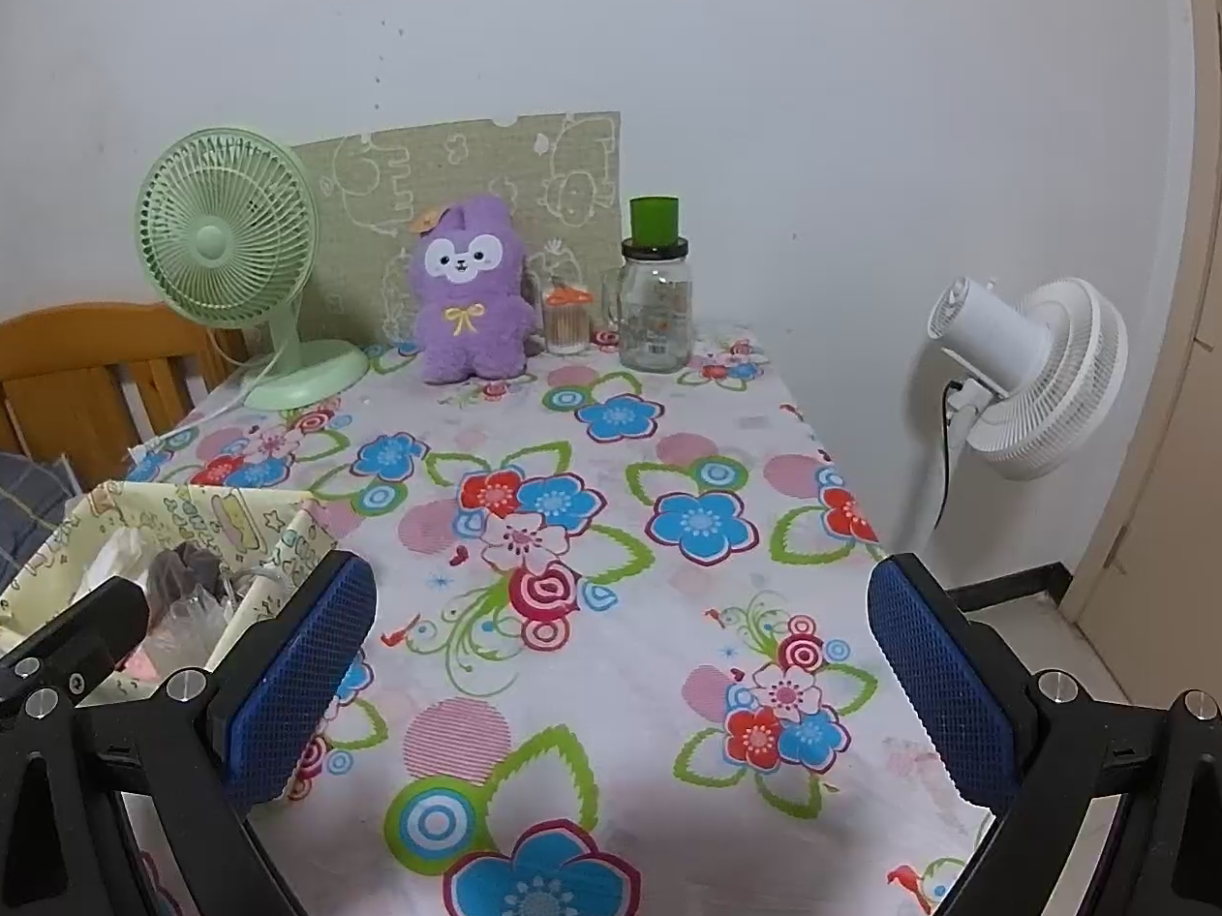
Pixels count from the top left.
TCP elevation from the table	187 millimetres
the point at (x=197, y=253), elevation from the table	201 millimetres
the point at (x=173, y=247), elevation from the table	211 millimetres
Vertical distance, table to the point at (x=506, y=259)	120 millimetres
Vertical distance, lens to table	277 millimetres
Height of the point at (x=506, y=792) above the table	0 millimetres
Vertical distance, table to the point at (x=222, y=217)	230 millimetres
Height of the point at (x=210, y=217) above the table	233 millimetres
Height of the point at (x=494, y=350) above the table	34 millimetres
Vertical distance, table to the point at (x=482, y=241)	141 millimetres
